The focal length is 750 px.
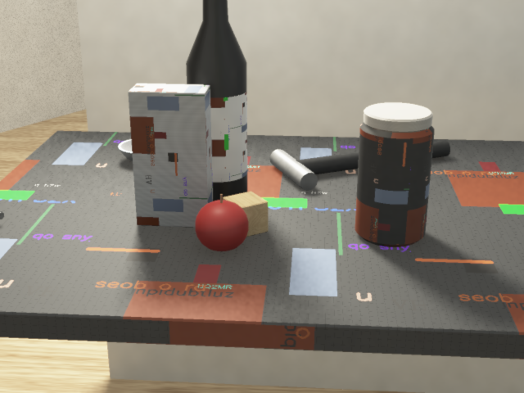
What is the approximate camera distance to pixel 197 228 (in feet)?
2.767

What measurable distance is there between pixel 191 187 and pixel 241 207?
0.079 m

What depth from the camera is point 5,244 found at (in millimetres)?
878

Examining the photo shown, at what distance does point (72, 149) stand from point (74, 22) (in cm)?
276.5

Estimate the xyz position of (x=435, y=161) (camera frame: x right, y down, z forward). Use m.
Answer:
(0.268, -0.054, 1.154)

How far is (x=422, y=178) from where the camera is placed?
84.3 cm

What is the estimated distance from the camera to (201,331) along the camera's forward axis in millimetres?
725

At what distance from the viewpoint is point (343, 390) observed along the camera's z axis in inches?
67.02

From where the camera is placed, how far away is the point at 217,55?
0.904 metres

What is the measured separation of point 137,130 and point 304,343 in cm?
33.1

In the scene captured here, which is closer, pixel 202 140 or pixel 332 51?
pixel 202 140

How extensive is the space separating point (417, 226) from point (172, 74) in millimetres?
750

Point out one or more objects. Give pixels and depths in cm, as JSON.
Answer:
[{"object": "jar", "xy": [394, 173], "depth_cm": 83.2}]

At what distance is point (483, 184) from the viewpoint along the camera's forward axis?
3.486 feet

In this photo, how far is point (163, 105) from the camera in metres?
0.869

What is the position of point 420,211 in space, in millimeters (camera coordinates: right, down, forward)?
(182, 17, 860)

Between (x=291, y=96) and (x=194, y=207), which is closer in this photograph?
(x=194, y=207)

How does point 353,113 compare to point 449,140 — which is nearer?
point 449,140
